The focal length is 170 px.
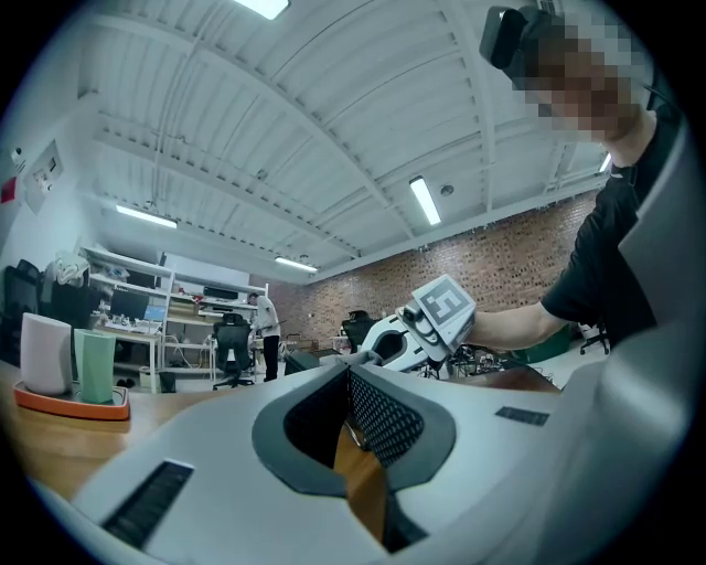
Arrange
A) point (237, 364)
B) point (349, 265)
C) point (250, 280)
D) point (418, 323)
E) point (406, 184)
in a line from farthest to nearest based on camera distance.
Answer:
point (250, 280)
point (349, 265)
point (406, 184)
point (237, 364)
point (418, 323)

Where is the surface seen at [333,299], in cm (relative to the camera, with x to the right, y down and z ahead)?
(-52.1, 53.3, 462.9)

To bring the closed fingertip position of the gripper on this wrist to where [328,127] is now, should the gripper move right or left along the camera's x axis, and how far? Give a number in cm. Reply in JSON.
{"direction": "left", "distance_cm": 27.6}

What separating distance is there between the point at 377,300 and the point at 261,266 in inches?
124.27

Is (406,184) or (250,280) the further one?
(250,280)

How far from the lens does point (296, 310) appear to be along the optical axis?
18.000 feet

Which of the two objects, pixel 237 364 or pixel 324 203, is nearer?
pixel 237 364

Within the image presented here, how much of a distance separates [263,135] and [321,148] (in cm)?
71.3

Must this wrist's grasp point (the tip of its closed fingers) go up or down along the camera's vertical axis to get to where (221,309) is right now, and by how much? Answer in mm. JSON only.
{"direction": "down", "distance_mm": 542}

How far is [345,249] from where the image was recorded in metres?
4.082

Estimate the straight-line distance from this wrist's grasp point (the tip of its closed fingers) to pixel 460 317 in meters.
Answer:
0.142

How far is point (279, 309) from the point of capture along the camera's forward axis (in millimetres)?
6089

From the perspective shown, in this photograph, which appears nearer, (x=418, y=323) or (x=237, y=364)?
(x=418, y=323)

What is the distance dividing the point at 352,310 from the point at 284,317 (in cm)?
306.0

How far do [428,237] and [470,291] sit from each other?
4.724ft

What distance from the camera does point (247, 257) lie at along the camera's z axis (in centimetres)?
383.7

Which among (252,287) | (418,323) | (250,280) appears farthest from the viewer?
(250,280)

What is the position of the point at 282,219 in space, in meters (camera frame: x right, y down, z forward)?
(-1.206, -1.077, 2.678)

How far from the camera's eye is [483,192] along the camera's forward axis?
2.447 m

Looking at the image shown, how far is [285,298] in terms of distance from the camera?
19.754 feet

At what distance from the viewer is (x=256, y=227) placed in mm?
3063

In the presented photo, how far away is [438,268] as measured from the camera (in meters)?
3.212

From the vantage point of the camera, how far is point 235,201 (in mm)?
2085

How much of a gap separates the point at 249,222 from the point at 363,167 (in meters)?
2.359

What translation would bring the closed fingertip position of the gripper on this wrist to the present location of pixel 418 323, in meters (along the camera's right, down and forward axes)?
(0.083, 0.006, 0.105)

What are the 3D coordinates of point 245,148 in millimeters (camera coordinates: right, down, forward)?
(-1298, -1613, 1495)

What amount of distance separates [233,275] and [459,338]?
6.356m
